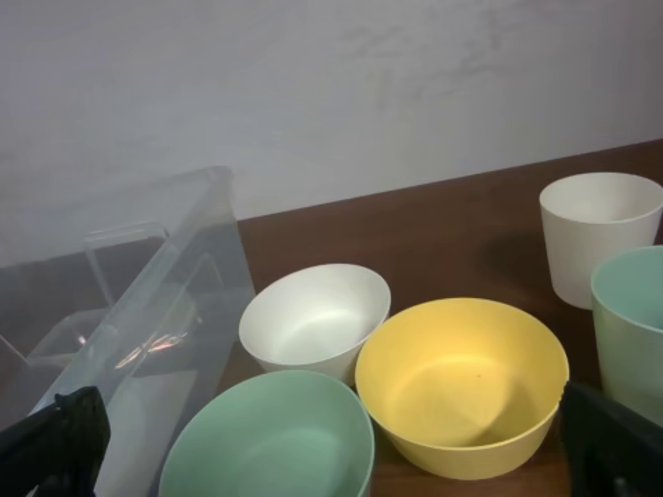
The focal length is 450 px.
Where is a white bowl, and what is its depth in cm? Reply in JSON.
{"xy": [312, 318], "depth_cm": 40.3}
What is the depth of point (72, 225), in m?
0.462
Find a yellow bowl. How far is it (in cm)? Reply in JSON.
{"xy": [462, 366], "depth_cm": 31.7}
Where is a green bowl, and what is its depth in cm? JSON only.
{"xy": [278, 442], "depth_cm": 29.7}
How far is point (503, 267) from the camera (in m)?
0.412
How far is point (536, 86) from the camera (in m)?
0.533
